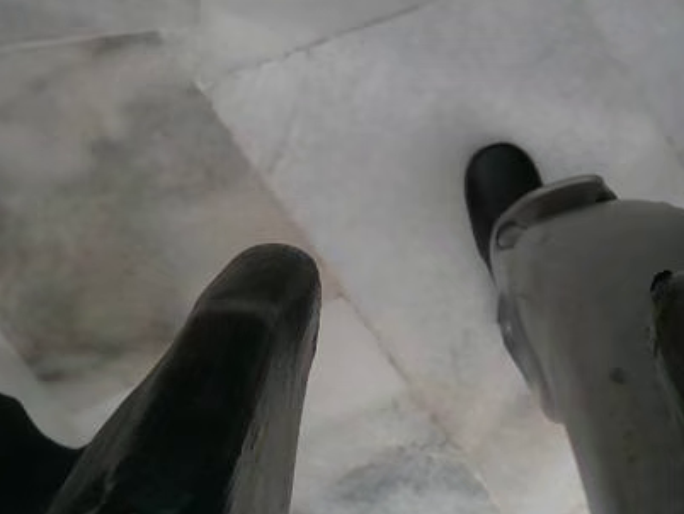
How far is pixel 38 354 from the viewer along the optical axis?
720 mm

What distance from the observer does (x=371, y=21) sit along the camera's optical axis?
0.60 meters

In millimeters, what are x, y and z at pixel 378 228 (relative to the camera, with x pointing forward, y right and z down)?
(637, 35, -26)

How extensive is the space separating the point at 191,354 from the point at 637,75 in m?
0.60

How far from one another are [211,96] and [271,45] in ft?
0.24

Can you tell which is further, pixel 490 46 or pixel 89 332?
pixel 89 332

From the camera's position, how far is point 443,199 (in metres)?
0.62

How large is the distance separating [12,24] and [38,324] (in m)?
0.28

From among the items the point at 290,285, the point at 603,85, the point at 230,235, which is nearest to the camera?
the point at 290,285

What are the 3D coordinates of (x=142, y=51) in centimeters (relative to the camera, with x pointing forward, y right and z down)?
(64.0, -17.8, -18.6)

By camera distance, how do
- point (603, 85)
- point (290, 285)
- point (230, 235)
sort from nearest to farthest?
point (290, 285) → point (603, 85) → point (230, 235)

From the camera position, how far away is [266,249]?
0.333ft

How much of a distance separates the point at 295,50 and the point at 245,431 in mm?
589

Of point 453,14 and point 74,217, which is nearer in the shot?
point 453,14

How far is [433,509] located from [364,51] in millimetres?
440

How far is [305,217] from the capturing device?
25.47 inches

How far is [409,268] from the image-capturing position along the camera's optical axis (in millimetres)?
639

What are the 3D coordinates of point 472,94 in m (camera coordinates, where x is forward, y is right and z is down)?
(0.600, 0.116, -0.144)

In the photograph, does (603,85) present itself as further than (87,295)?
No

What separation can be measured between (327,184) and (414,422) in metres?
0.24

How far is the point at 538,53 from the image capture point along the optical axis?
0.58 m

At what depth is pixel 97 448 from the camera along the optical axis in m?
0.07

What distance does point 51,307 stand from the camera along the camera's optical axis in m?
0.71
